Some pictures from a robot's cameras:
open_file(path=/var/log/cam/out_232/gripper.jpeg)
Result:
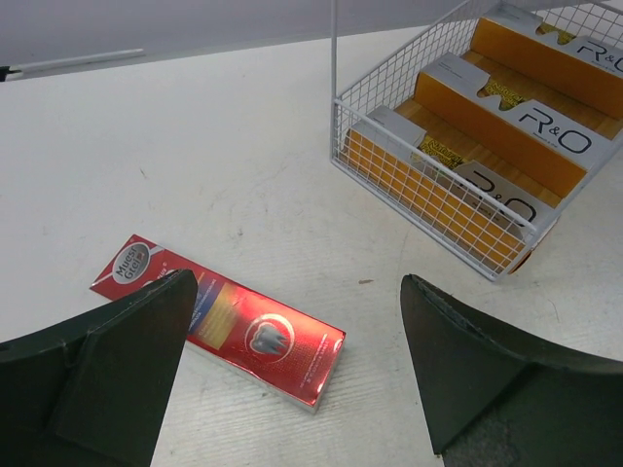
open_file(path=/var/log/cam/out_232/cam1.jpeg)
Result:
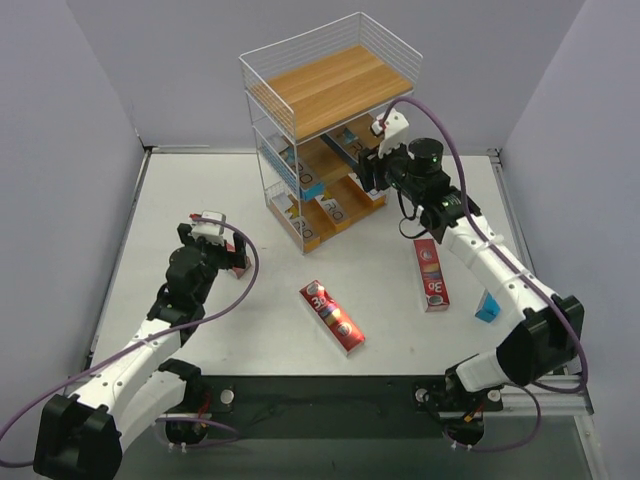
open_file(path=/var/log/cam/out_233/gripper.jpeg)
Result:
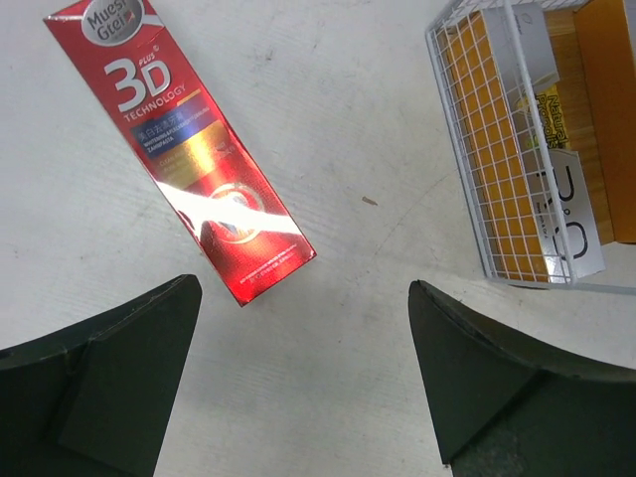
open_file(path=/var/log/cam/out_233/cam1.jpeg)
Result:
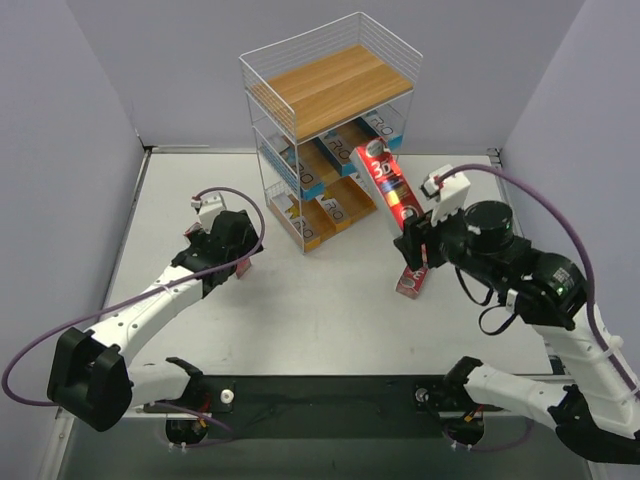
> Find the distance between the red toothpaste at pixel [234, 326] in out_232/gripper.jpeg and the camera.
275 millimetres
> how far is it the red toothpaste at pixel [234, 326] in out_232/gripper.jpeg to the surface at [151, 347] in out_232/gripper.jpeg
169 millimetres
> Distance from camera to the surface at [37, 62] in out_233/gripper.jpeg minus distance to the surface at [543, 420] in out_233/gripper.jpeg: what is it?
181 millimetres
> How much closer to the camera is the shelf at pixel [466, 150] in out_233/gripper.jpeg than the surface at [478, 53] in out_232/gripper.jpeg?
176 millimetres
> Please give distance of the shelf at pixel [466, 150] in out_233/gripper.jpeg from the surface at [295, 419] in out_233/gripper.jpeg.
230 millimetres
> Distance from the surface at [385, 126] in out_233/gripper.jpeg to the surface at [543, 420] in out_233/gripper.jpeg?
252 millimetres
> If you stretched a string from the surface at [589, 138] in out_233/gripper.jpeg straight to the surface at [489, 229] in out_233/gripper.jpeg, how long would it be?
115 millimetres
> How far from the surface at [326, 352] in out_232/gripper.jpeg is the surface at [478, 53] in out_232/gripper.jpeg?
413 millimetres
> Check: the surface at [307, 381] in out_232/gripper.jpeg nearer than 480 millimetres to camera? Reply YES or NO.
YES
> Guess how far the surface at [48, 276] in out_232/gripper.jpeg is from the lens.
344 millimetres
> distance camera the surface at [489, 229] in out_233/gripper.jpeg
286 millimetres
